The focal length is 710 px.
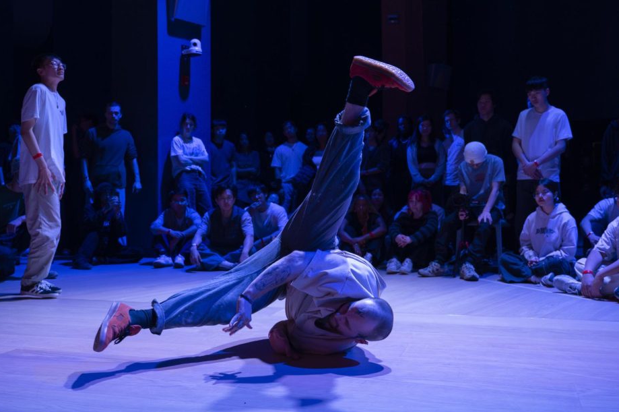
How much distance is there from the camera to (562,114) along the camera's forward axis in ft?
19.4

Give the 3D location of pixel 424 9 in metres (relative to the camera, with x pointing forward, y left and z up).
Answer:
(8.96, -1.45, 2.47)

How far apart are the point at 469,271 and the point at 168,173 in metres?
3.39

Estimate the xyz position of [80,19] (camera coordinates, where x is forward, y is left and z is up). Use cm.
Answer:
(924, 300, 243)

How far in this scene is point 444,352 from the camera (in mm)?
2835

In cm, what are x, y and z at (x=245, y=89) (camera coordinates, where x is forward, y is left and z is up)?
(1089, 98, 179)

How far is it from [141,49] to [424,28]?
11.7 feet

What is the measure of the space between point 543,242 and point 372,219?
163cm

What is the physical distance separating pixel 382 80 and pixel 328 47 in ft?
30.7

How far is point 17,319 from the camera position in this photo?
3601 millimetres

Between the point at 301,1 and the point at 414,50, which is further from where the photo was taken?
the point at 301,1

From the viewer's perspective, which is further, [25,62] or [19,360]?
[25,62]

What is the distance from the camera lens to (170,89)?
24.9 ft

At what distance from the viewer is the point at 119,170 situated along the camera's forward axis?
7.08 meters

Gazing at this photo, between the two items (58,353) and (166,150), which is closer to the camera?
(58,353)

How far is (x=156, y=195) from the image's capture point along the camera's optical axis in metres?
7.45

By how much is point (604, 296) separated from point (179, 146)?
14.6 ft

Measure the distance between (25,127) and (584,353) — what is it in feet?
10.8

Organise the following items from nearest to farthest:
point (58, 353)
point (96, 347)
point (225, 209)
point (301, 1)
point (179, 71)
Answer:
point (96, 347) < point (58, 353) < point (225, 209) < point (179, 71) < point (301, 1)

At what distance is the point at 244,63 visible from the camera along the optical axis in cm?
1088

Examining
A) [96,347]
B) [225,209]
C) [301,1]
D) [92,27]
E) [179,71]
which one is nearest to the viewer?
[96,347]

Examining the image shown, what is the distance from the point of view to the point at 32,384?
7.68 feet

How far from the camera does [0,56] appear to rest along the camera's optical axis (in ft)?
29.2
